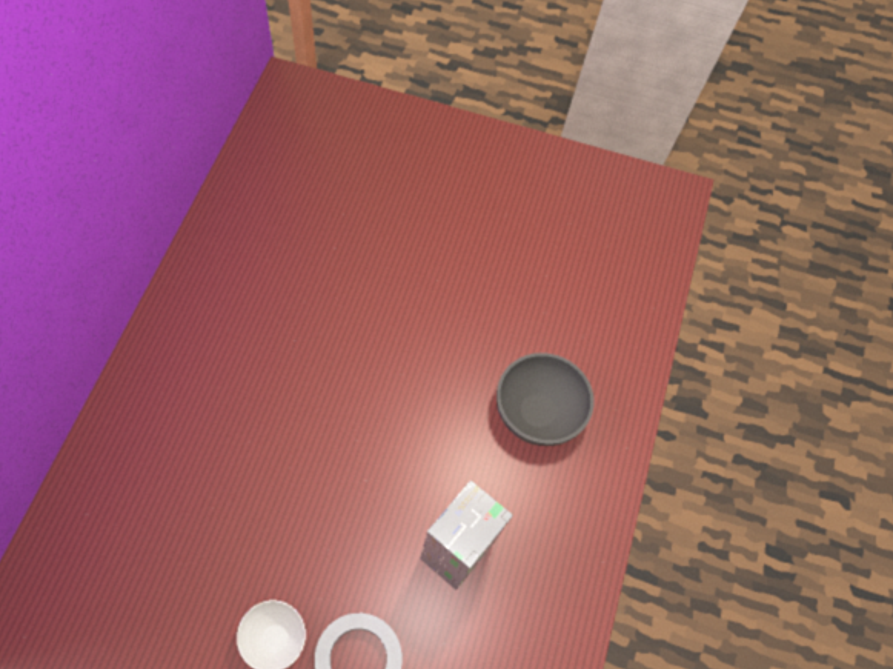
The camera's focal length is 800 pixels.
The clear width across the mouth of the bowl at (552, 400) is 13.1 cm.
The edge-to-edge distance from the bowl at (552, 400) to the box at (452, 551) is 13.4 cm.
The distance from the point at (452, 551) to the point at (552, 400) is 36.5 cm.
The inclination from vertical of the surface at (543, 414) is 90°.
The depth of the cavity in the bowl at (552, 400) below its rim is 5.6 cm.
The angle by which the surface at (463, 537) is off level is 0°.
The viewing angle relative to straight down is 26°.
